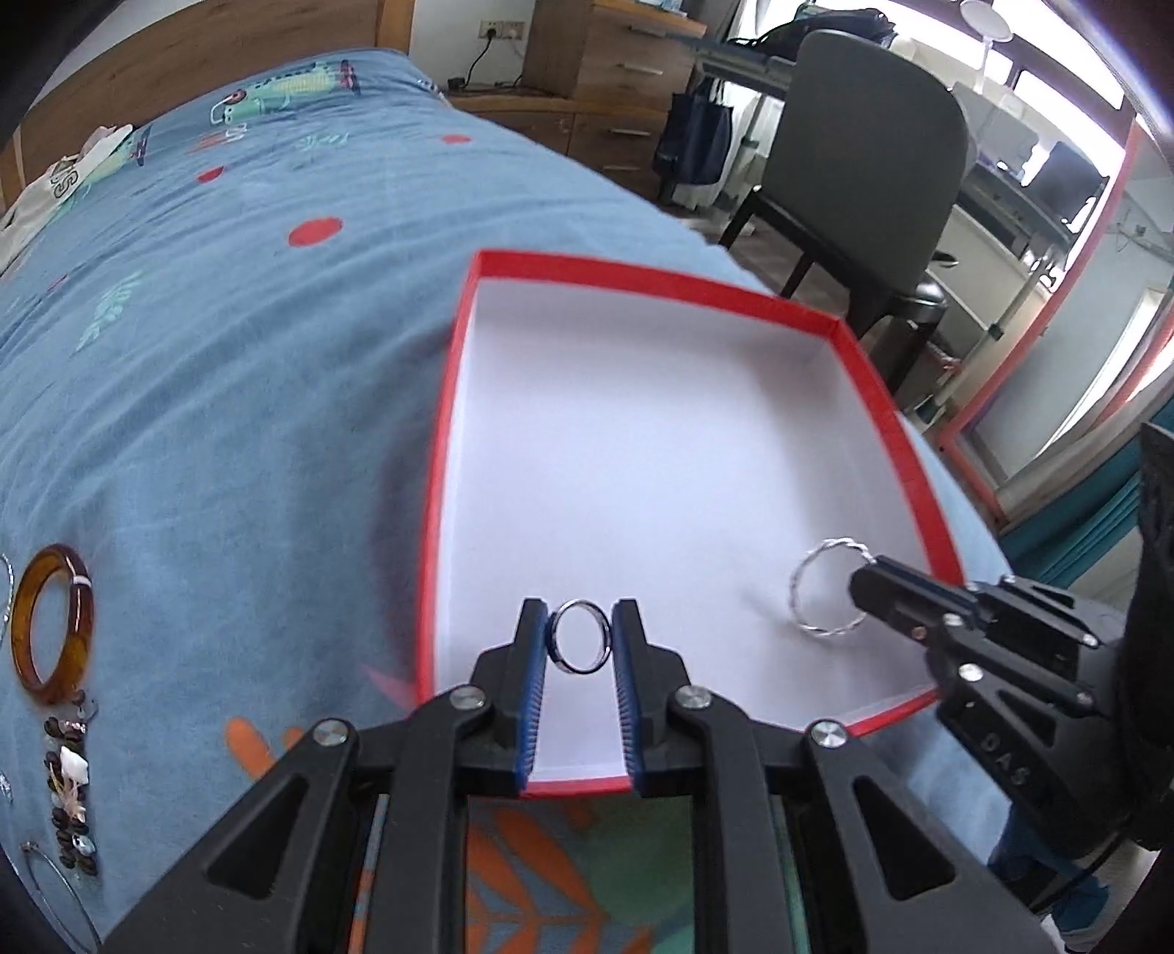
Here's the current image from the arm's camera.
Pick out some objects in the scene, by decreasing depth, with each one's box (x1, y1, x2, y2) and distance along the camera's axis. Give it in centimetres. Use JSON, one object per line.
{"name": "wooden drawer cabinet", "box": [568, 114, 664, 199], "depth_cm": 127.4}
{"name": "wooden drawer cabinet", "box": [486, 111, 574, 154], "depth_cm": 111.7}
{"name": "white box with red rim", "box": [417, 251, 961, 794], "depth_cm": 19.2}

